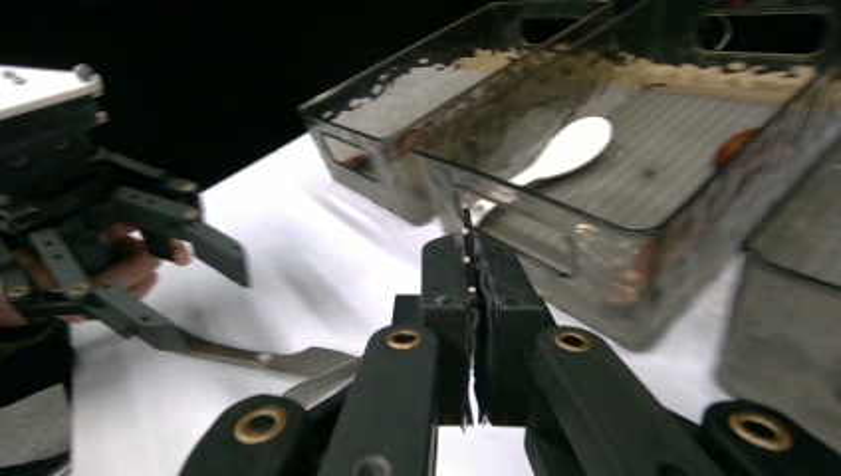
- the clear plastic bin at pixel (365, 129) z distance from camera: 44cm
